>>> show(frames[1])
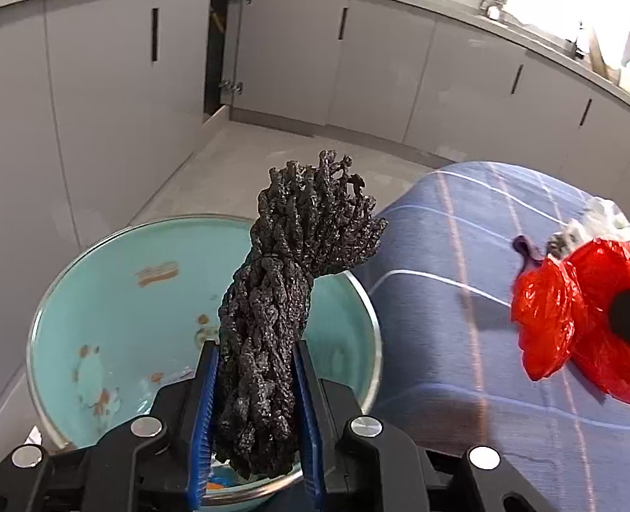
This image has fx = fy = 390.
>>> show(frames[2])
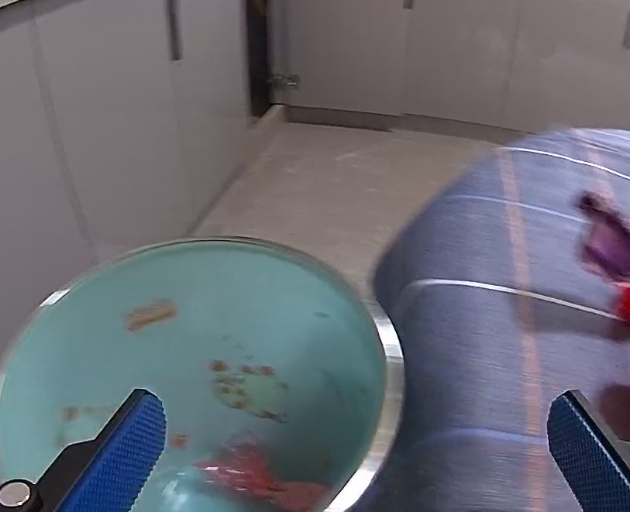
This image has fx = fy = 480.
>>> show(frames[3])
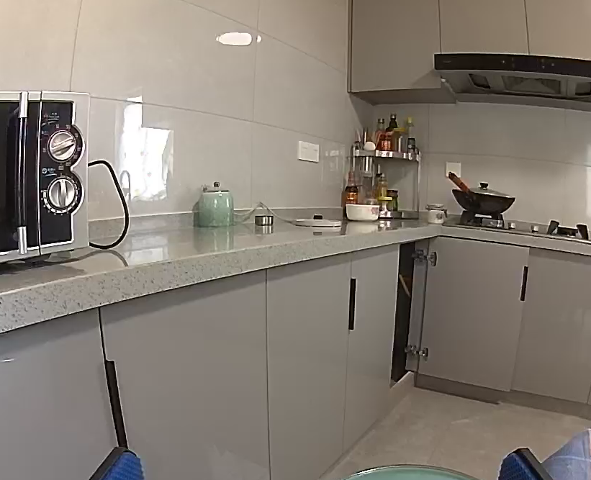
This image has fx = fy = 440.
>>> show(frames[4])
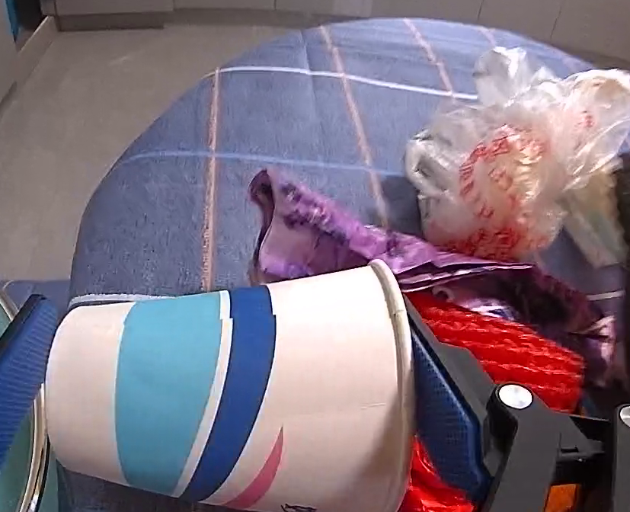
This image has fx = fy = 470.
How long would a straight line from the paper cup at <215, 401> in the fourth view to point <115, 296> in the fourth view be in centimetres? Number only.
10.3
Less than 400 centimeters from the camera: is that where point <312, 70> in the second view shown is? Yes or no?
Yes
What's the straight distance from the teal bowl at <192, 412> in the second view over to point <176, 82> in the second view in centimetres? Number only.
83.8
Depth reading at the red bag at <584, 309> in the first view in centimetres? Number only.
12.8
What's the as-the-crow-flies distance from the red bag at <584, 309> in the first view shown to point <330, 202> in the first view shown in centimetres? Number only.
11.1
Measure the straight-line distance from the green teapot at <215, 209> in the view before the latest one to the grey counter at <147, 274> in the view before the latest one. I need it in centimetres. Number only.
85.0
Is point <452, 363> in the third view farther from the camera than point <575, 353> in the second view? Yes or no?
Yes
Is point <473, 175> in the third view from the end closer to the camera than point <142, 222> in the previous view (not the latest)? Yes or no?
Yes
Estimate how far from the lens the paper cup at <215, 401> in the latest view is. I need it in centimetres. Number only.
10.3
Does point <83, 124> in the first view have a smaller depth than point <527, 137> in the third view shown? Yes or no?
Yes
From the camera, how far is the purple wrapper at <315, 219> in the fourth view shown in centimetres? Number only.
14.8
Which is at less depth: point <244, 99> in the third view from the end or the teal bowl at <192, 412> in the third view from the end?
teal bowl at <192, 412> in the third view from the end
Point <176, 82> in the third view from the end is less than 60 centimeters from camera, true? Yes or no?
No
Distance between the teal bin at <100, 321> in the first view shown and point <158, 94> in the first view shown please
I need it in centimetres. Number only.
91.0
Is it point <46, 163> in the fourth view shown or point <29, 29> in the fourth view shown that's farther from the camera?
point <29, 29> in the fourth view shown
